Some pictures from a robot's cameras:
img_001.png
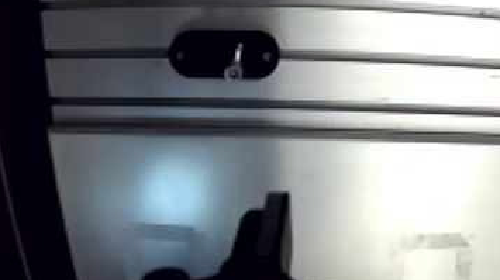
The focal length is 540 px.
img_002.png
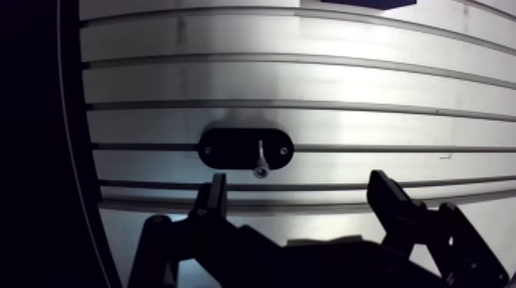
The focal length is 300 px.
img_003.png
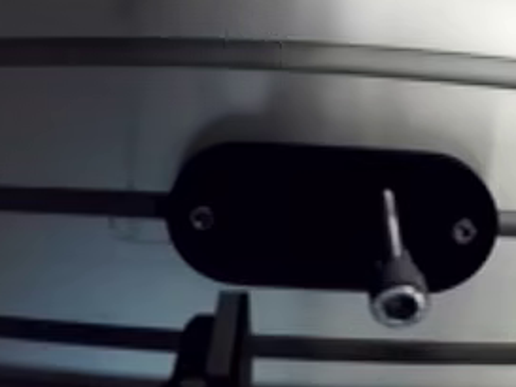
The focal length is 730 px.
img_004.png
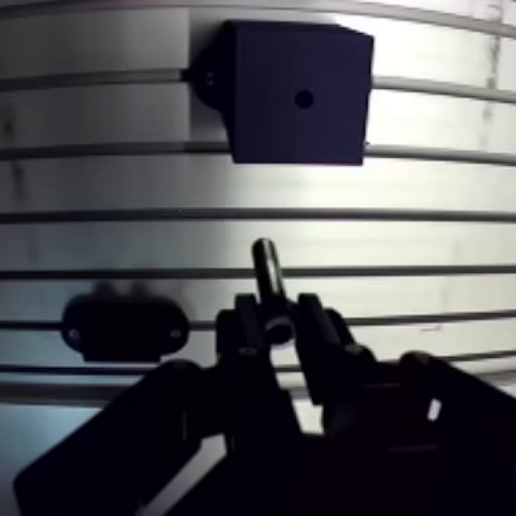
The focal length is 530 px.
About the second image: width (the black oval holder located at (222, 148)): 4.5 centimeters
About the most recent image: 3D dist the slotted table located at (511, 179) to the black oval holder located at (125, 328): 33.4 centimeters
